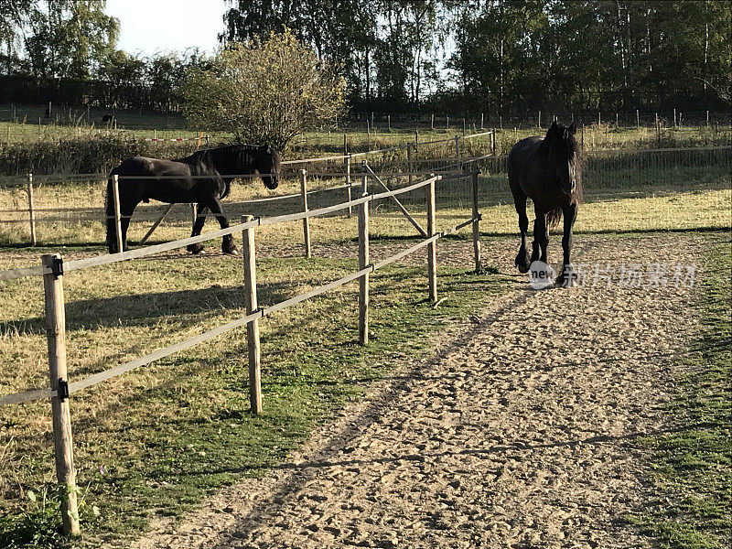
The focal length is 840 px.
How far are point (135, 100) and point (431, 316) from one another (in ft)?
137

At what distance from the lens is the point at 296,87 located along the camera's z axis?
2961cm

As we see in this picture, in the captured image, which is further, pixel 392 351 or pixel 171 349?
pixel 392 351

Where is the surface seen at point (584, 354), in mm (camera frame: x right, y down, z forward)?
(1824, 669, 6984)

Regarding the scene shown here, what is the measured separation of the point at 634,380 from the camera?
6.30 m

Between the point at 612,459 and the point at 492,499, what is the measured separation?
92cm

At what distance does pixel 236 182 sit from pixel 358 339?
1583cm

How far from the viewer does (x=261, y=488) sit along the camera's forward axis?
443 cm

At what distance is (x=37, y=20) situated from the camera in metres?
52.8

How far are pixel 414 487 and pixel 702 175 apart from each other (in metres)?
20.2

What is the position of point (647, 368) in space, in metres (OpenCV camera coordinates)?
(2.22, 0.74, 6.60)

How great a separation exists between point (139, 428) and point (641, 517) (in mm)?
3052

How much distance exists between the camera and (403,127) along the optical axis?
42781mm

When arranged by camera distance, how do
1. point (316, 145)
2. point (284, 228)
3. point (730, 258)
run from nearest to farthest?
point (730, 258) → point (284, 228) → point (316, 145)

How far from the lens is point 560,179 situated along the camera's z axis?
357 inches

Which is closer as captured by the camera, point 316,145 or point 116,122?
point 316,145

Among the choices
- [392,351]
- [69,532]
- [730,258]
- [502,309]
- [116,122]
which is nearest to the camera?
[69,532]

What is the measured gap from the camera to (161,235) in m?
15.2

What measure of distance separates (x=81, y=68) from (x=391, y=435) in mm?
50179

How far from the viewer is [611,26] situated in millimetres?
45594

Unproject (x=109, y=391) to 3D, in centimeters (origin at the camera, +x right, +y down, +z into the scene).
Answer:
(-187, 85, 608)

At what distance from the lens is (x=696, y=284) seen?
31.9 feet

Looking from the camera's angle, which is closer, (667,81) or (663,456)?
(663,456)
